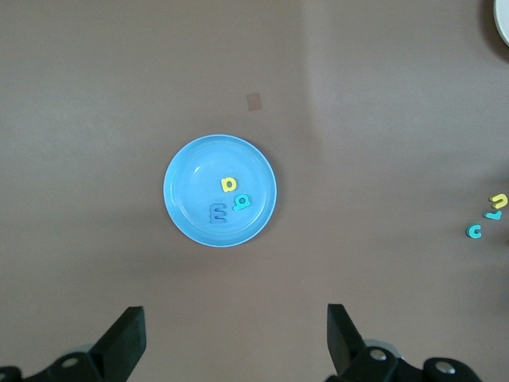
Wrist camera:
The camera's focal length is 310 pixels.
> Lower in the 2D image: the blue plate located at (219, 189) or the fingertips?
the fingertips
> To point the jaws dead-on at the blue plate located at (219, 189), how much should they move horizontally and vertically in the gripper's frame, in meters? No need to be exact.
left by 0.06, up by 0.04
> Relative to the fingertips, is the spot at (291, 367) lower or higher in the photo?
lower
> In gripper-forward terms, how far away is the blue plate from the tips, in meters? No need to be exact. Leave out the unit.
0.40
